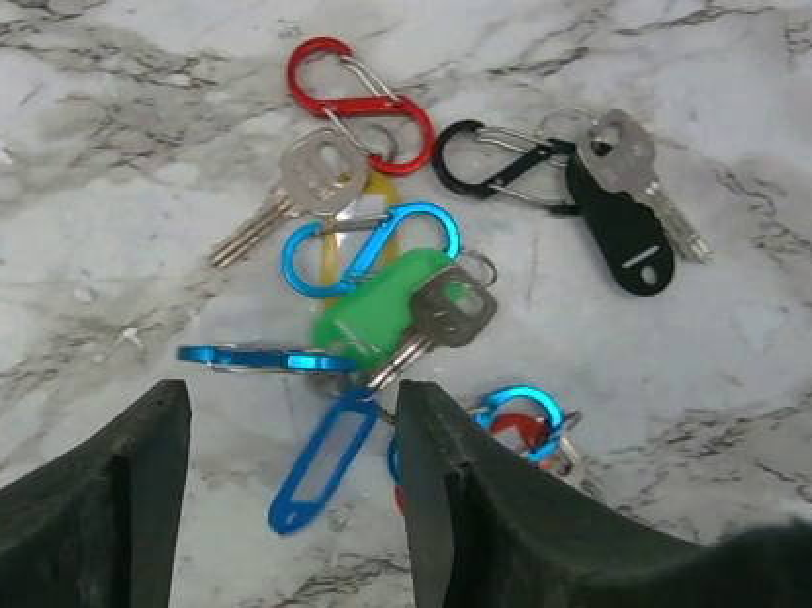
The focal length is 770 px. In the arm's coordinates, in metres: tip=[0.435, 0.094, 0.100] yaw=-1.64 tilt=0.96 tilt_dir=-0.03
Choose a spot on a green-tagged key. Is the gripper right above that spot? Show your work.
Green-tagged key: pixel (384, 307)
Going straight down, the gripper lands at: (315, 383)
Gap right in the picture ≈ 0.020 m
Gap up in the picture ≈ 0.021 m
Picture right, in the arm's axes = (cos(yaw), sin(yaw)) = (cos(-1.64), sin(-1.64)) = (-0.069, -0.998)
Picture up, in the arm's axes = (-sin(yaw), cos(yaw)) = (0.998, -0.069)
Move = gap right × picture right + gap up × picture up = 0.020 × (-0.069, -0.998) + 0.021 × (0.998, -0.069) = (0.020, -0.021) m
Goal = tip + move = (0.435, 0.094) + (0.020, -0.021) = (0.455, 0.073) m
Distance to move = √(0.020² + (-0.021)²) = 0.029 m
Lined up (within 0.02 m)? 0.029 ≥ 0.02, so no
